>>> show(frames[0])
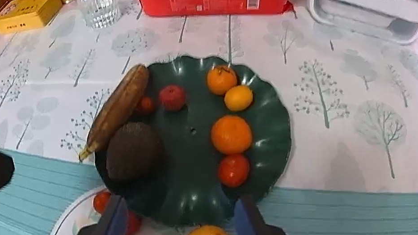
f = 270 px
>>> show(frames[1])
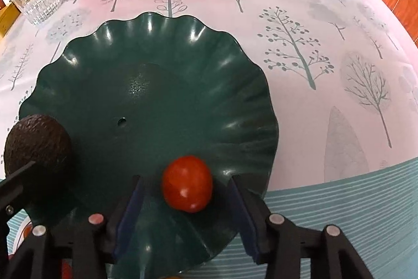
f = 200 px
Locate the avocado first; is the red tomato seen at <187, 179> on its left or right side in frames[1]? right
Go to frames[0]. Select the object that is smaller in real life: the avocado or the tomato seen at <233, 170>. the tomato
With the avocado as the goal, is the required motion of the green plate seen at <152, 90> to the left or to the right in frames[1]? left
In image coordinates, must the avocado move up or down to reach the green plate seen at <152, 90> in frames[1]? up
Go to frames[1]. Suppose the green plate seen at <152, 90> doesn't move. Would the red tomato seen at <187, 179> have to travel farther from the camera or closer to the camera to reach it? farther
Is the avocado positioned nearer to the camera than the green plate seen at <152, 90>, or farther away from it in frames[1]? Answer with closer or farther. closer
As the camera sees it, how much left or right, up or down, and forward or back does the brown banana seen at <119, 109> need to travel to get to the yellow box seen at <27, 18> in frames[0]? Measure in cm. 29.7 centimetres to the left, 24.7 centimetres up and 23.2 centimetres forward
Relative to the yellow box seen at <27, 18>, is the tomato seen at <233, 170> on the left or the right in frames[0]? right
